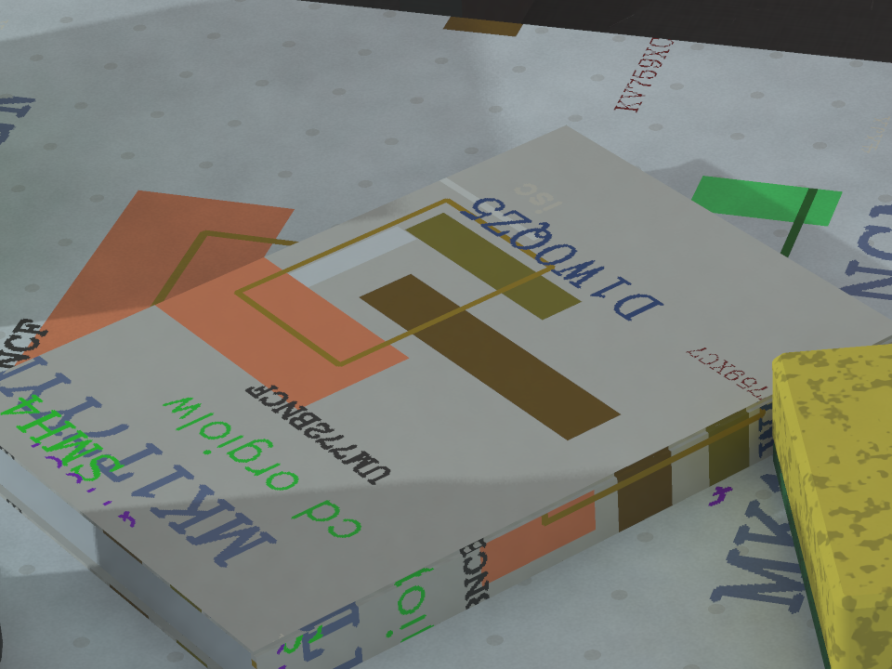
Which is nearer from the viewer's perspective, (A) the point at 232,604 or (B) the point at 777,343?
(A) the point at 232,604

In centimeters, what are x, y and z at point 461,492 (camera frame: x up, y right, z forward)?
(-3.6, 0.3, 89.6)

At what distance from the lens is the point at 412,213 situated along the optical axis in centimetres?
99.8

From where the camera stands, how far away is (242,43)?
3.644 ft

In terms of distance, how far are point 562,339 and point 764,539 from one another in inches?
3.05

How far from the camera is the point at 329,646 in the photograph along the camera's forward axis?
33.99 inches

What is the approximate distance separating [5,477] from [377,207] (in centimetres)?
13.0

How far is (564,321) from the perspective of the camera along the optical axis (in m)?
0.953

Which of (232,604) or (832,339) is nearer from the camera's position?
(232,604)

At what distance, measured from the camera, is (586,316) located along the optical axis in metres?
0.954

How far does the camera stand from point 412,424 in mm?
920

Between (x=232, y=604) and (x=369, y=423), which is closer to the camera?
(x=232, y=604)

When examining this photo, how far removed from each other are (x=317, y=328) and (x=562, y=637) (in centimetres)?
12.0

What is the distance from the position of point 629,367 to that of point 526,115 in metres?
0.151

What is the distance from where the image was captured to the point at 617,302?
0.959m

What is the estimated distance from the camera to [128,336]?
0.957 m

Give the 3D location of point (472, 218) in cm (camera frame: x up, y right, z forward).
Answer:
(2.9, 0.7, 99.5)

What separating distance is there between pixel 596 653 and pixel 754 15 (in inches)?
61.39

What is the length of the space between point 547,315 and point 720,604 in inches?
4.10

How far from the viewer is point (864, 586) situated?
32.90 inches

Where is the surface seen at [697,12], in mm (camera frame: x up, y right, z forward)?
(196, 153, 2406)
